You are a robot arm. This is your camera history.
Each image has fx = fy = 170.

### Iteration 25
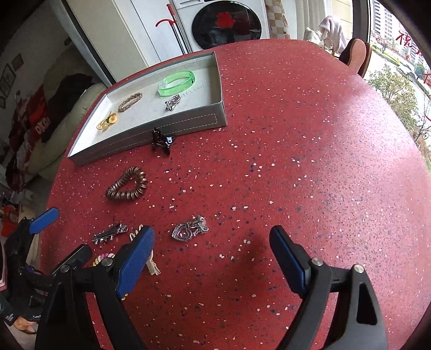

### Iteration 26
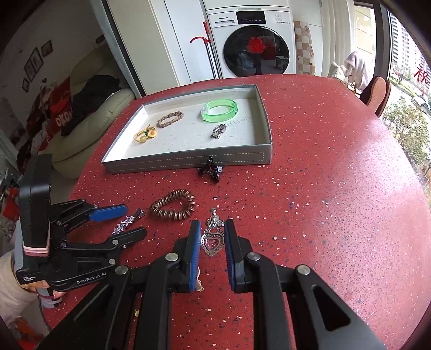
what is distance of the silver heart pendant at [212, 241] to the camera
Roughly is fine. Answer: approximately 5 inches
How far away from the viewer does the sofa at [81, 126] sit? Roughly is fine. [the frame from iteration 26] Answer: approximately 33 inches
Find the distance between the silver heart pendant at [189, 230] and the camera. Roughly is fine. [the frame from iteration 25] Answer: approximately 6 inches
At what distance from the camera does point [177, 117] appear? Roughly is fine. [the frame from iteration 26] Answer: approximately 13 inches
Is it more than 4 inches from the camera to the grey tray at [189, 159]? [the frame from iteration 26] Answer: yep
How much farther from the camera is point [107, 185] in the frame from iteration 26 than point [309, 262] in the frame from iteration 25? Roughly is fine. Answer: 8 inches
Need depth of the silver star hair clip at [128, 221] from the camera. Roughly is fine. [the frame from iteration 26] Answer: approximately 8 inches
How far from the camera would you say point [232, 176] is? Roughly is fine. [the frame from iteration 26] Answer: approximately 9 inches
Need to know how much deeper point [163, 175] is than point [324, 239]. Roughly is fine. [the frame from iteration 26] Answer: approximately 4 inches
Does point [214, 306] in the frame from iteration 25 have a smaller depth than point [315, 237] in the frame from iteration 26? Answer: yep
